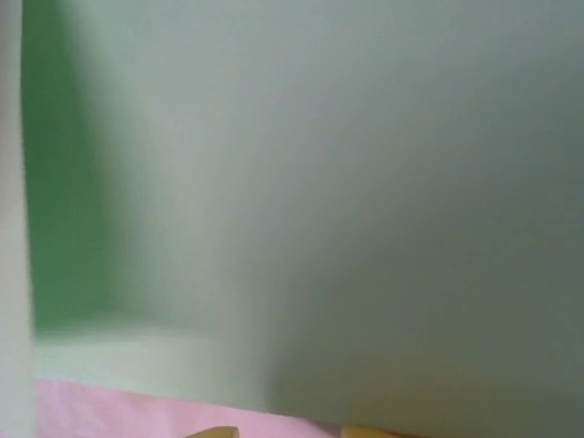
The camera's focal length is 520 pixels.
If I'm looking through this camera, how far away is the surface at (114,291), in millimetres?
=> 118
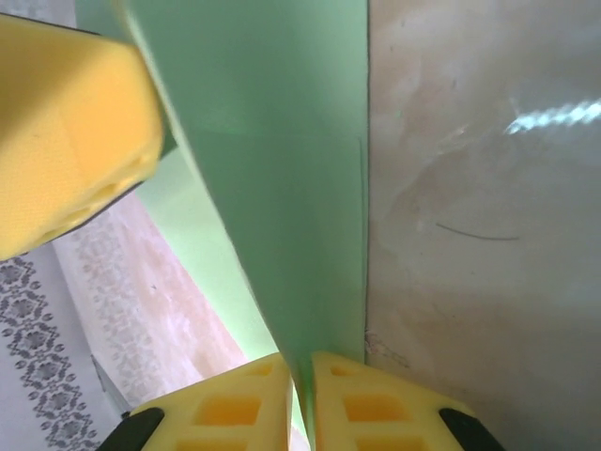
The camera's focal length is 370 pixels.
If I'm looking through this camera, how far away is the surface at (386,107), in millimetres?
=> 67
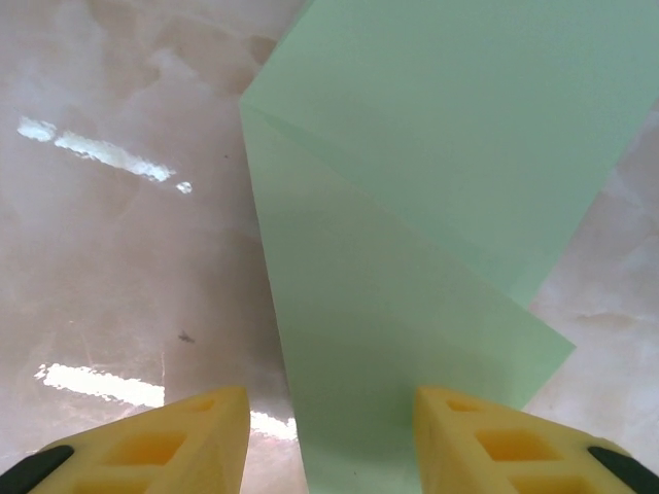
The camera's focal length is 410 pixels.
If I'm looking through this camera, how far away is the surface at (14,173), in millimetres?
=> 91
